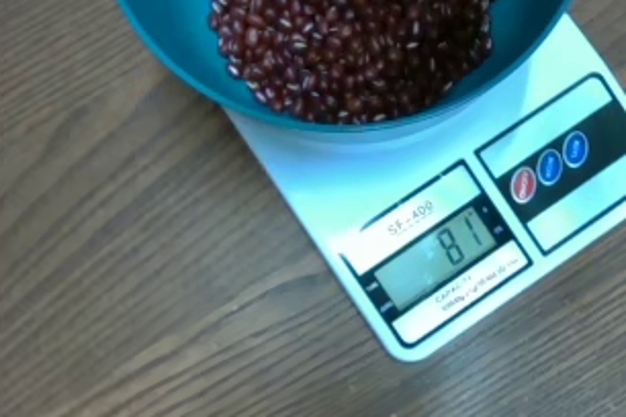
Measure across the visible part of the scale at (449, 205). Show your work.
Physical size ≈ 15.2 cm
Edge pixels: (316, 243), (599, 55)
Size in pixels = √((599 − 316)² + (243 − 55)²) = 340 px
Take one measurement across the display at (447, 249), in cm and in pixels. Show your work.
Physical size ≈ 5.3 cm
Edge pixels: (385, 292), (485, 225)
Size in pixels = √((485 − 385)² + (292 − 225)²) = 120 px
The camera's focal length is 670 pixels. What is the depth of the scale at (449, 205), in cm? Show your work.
Distance from the camera = focal length × physical size ÷ size in pixels = 670 × 15.2 ÷ 340 = 30.0 cm
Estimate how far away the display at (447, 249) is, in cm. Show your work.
Distance from the camera = focal length × physical size ÷ size in pixels = 670 × 5.3 ÷ 120 = 29.6 cm
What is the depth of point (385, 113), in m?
0.265
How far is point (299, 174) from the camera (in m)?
0.289
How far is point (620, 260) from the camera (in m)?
0.308
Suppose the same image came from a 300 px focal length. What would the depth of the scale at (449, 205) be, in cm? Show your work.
Distance from the camera = focal length × physical size ÷ size in pixels = 300 × 15.2 ÷ 340 = 13.4 cm
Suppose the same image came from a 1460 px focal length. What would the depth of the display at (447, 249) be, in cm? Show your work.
Distance from the camera = focal length × physical size ÷ size in pixels = 1460 × 5.3 ÷ 120 = 64.5 cm
